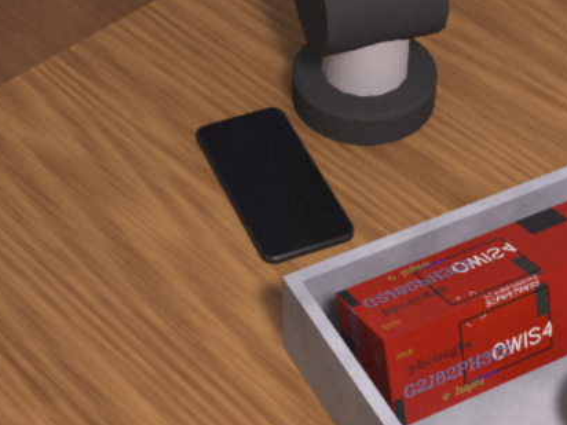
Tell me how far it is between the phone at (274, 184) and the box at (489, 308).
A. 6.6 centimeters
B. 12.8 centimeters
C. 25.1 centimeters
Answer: C. 25.1 centimeters
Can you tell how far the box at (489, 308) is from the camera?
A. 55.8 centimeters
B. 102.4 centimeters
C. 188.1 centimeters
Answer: B. 102.4 centimeters
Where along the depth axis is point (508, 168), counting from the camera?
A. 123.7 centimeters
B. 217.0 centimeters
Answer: A. 123.7 centimeters
